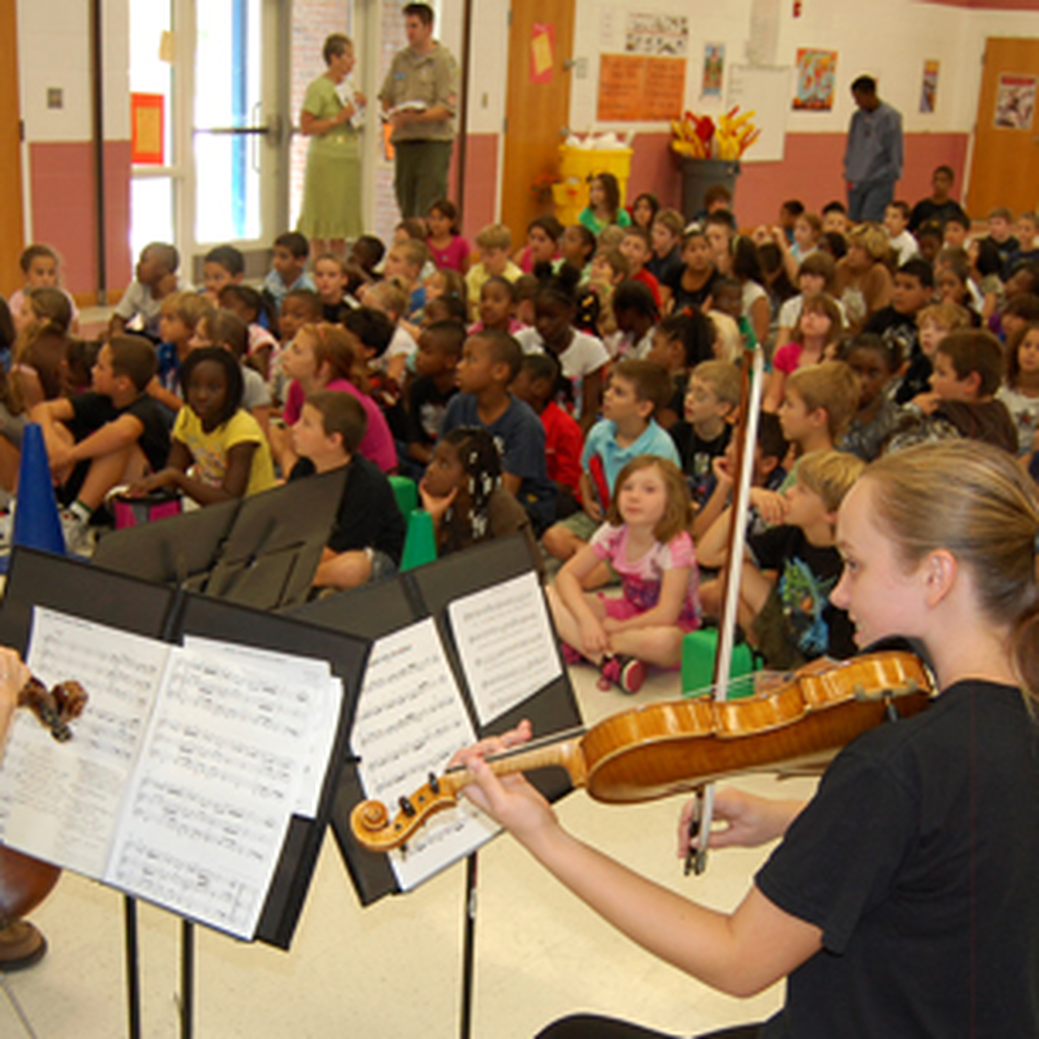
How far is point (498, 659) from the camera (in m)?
2.395
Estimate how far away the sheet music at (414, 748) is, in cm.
225.8
